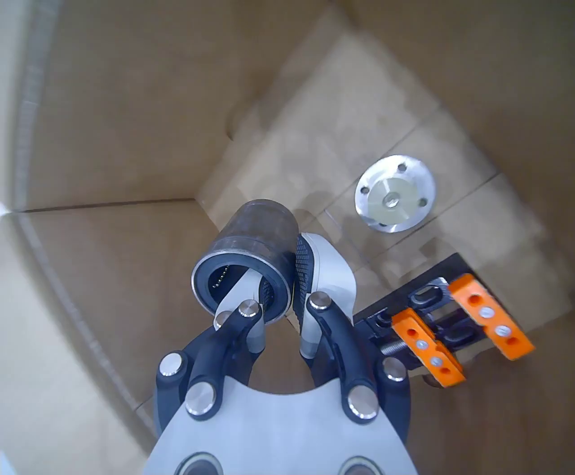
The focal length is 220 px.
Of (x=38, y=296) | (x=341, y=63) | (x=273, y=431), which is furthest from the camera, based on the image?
(x=341, y=63)

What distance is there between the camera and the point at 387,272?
188 millimetres

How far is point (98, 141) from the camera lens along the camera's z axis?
0.422 feet

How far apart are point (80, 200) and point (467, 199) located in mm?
284

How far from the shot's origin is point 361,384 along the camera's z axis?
0.071 m

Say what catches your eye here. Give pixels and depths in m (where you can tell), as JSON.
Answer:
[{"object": "silver round flange", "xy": [395, 199], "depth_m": 0.168}, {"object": "dark cylindrical bearing", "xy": [251, 243]}]

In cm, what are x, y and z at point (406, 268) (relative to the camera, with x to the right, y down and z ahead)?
(10.5, 2.2, 18.1)

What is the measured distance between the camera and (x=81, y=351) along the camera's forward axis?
0.121m

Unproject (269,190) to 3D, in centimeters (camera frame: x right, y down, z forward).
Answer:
(-1.2, -5.2, 21.8)

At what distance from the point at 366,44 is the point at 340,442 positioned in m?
0.230

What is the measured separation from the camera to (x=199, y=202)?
0.255 metres

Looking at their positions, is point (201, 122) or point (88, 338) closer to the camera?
point (88, 338)

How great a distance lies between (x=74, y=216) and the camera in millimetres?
154

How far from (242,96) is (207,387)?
0.201 m

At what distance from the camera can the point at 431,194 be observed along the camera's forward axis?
0.158 metres

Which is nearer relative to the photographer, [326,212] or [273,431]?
[273,431]

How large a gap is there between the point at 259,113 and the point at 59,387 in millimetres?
241

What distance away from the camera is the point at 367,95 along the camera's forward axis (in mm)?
160
